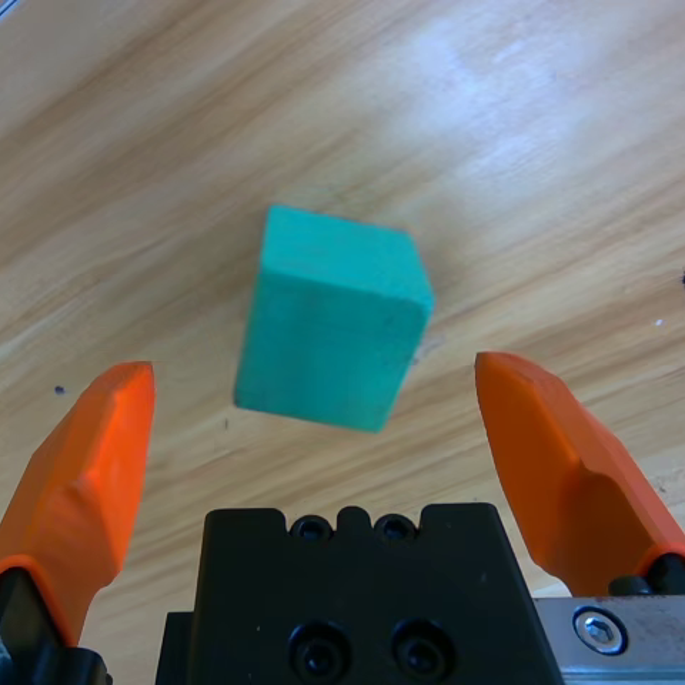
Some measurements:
Would a 0.06 meters slot accommodate the cube widthwise?
Answer: yes
what depth is the cube at
Answer: The depth at the cube is 0.127 meters.
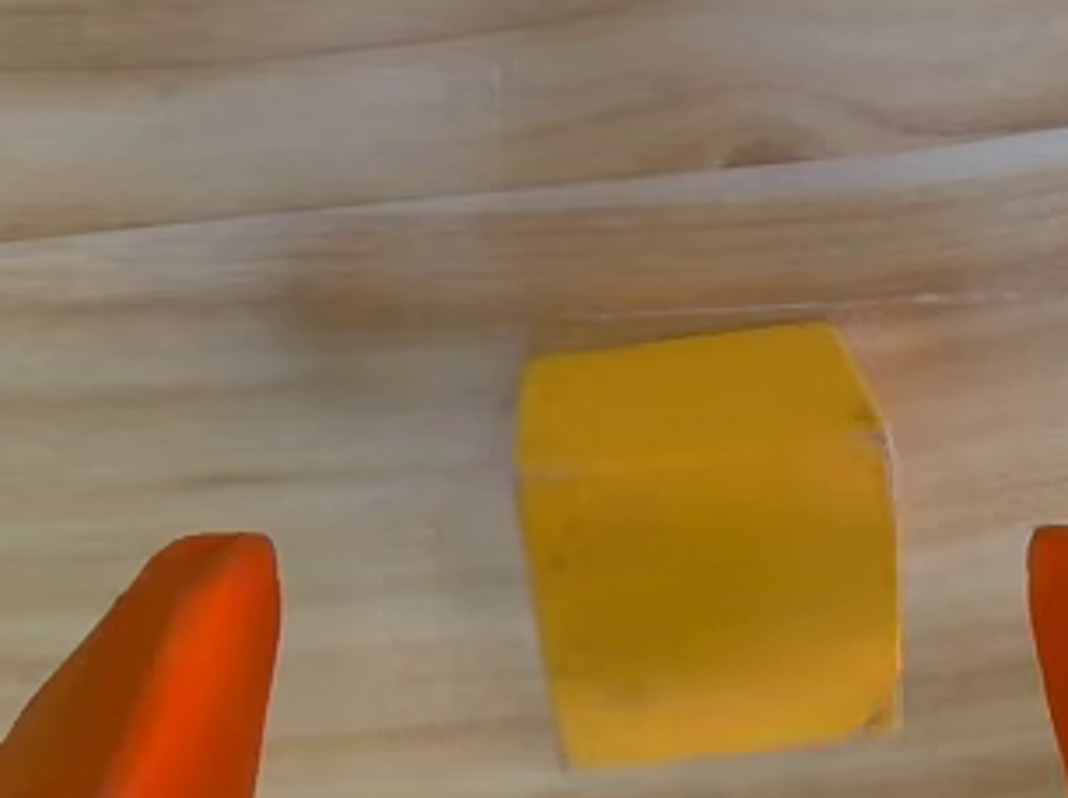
Would a 0.097 meters slot accommodate the yellow cube widthwise?
Answer: yes
what depth is the yellow cube at
Answer: The depth at the yellow cube is 0.146 meters.
